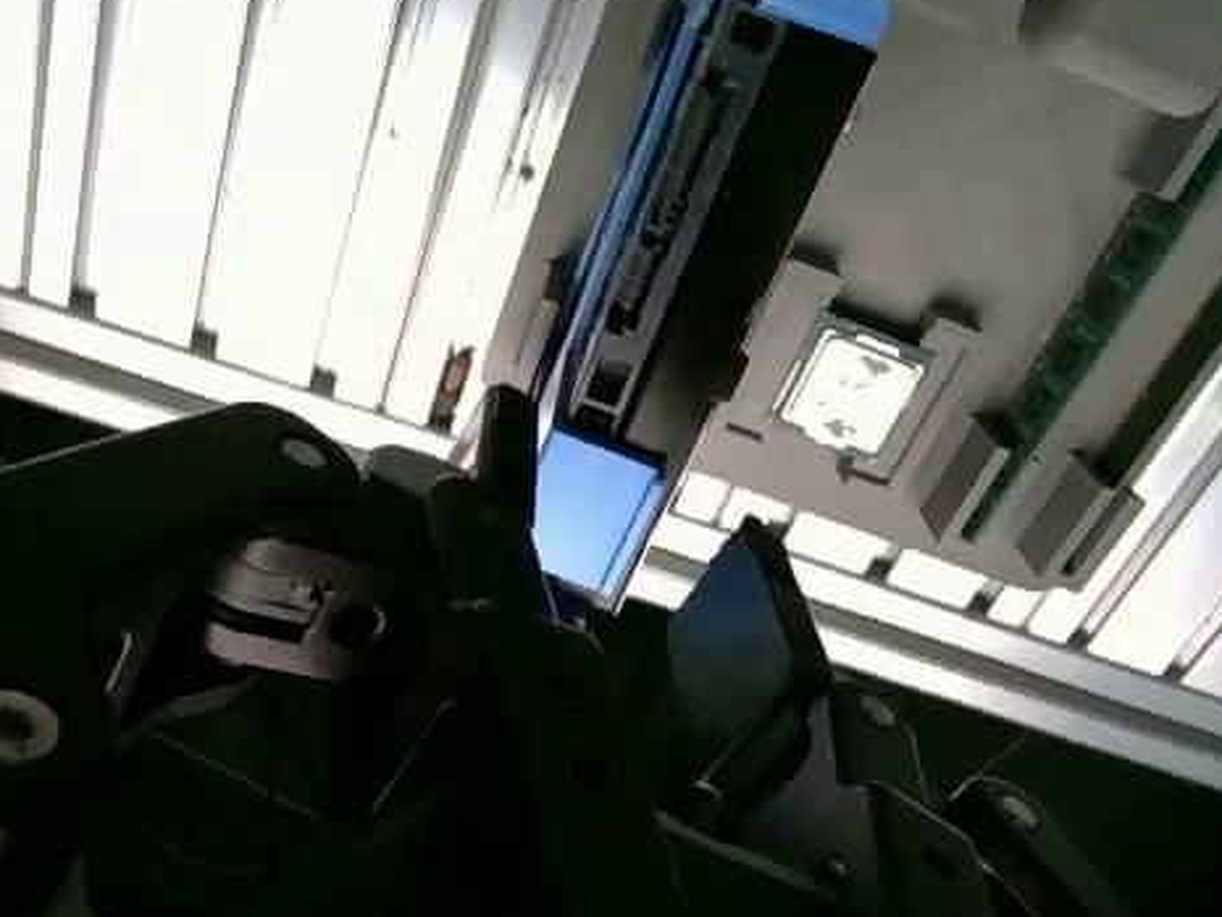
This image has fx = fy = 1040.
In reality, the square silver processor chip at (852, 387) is 33 millimeters wide.
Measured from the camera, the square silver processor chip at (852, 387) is 309 millimeters away.
